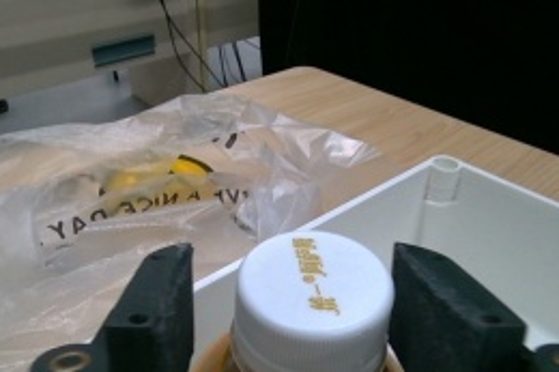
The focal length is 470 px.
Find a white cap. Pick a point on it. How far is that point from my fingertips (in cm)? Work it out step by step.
Where the fingertips would meet: at (285, 280), depth ≈ 11.2 cm
White cap: at (314, 280), depth ≈ 8.3 cm
Forward = object depth - fingertip depth = 8.3 - 11.2 = -2.9 cm
Right of the fingertips ≈ 0.2 cm
Down from the fingertips ≈ -0.2 cm
Distance = √(forward² + right² + down²) = √((-2.9)² + 0.2² + (-0.2)²) = 2.9 cm
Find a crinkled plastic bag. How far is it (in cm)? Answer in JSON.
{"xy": [1, 244], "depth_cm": 26.2}
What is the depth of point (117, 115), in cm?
197.3
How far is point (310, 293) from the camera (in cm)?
8.1
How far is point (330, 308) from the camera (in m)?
0.08
